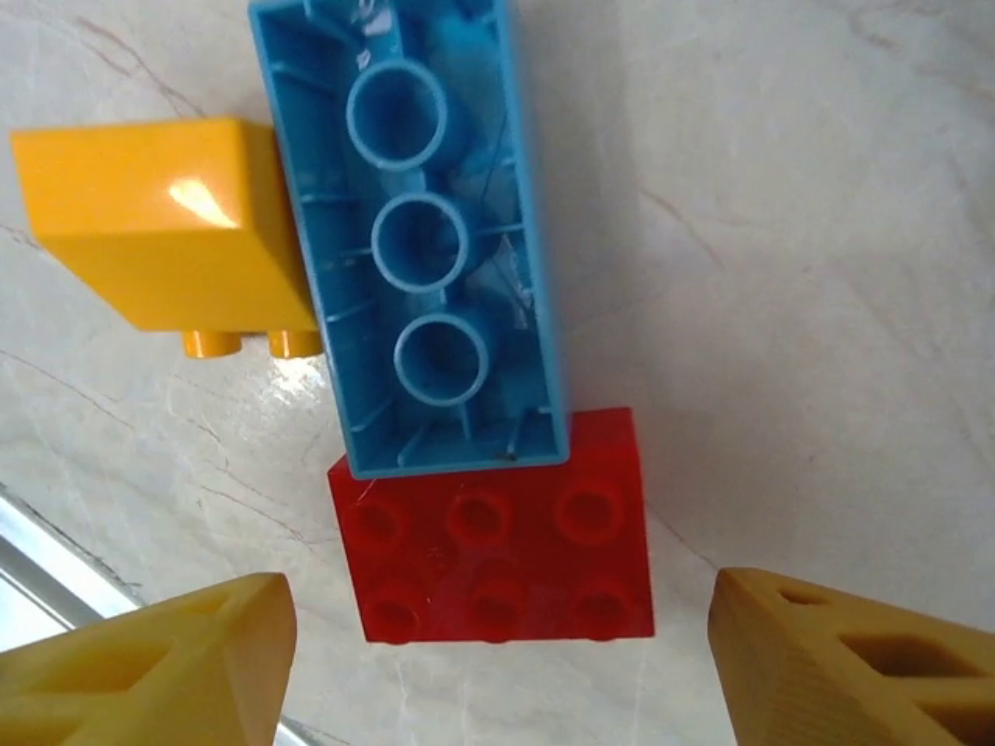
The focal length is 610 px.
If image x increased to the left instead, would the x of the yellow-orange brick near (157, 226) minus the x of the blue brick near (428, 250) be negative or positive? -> Positive.
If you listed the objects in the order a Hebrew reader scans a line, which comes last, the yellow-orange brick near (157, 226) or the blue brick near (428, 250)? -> The yellow-orange brick.
